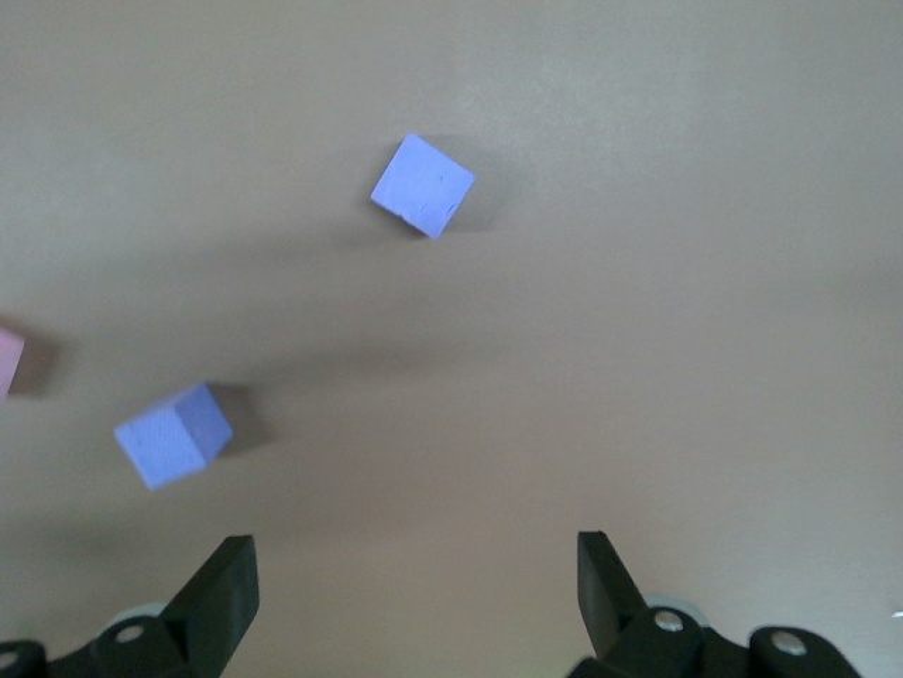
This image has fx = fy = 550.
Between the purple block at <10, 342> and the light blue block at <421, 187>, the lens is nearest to the light blue block.
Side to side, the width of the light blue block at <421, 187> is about 61 mm.
